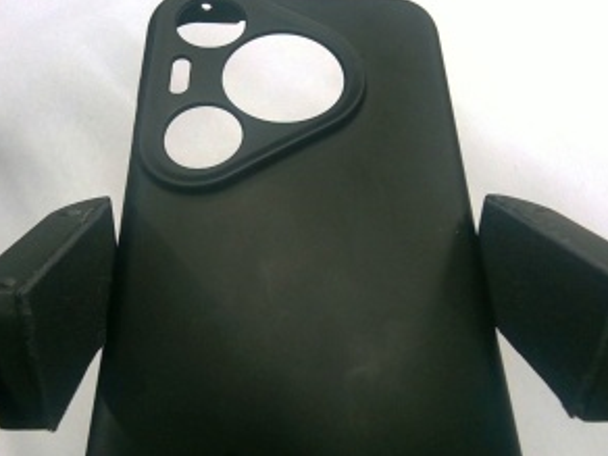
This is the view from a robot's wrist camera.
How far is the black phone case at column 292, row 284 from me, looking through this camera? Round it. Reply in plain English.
As far as I can tell, the black phone case at column 292, row 284 is 3in from the camera.

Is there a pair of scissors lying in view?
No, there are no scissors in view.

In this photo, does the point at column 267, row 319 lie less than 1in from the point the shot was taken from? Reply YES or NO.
NO

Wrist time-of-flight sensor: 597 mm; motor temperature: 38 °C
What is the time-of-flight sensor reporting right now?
597 mm

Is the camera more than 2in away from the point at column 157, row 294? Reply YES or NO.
YES

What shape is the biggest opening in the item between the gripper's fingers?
The biggest opening is round.

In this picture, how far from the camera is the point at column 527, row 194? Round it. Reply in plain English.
From the lens, the point at column 527, row 194 is about 8in away.

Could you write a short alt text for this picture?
A dark phone case with camera cutouts sits between two gripper fingers over a white surface.

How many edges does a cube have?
Twelve edges

